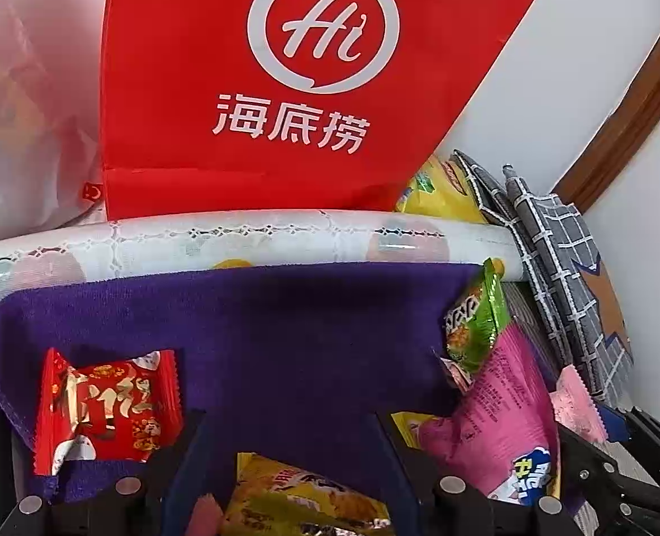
Q1. Which one is farther, camera-wise: the red packet at (x=108, y=409) or the green packet at (x=476, y=321)?
A1. The green packet.

Q2. checking depth order, the yellow snack packet at (x=298, y=508) or the pink packet at (x=496, y=423) nearer the camera?
A2. The yellow snack packet.

Q3. Compute the norm of the vector from the purple cloth at (x=298, y=344) to the yellow snack packet at (x=298, y=508). Answer in cm.
A3. 10.6 cm.

Q4. depth of the purple cloth at (x=298, y=344)
Answer in cm.
A4. 19.0 cm.

